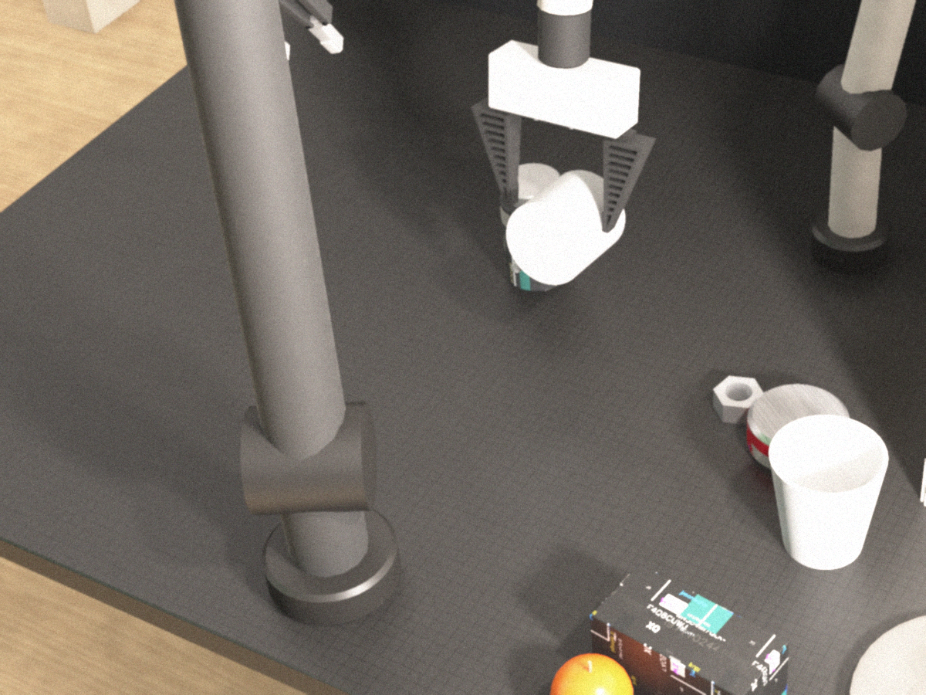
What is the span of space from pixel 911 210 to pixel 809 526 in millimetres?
506

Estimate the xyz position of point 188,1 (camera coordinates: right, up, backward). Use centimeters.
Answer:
(-17.0, 21.5, -105.8)

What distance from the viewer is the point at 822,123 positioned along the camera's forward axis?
1.833 m

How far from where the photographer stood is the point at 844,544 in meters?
1.332

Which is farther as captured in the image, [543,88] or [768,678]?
[543,88]

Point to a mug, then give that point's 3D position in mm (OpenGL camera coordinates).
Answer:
[561, 228], at (84, 101, -1449)

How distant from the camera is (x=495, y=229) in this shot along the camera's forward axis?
174.1 cm

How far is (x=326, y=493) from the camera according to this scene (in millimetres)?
1276

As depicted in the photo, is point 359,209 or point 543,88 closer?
point 543,88

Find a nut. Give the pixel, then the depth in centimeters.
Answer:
(732, 393), 150.9 centimeters

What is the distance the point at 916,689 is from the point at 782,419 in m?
0.274

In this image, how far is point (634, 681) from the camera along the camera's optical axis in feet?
4.130

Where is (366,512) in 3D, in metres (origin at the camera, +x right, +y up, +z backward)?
(-0.079, -0.136, -1.400)

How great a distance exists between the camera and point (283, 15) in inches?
83.66

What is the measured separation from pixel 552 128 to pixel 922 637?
79.2 cm

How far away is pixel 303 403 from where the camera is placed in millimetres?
1240

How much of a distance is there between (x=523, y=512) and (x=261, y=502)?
9.93 inches

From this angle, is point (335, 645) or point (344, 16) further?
point (344, 16)

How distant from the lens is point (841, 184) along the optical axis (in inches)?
62.51
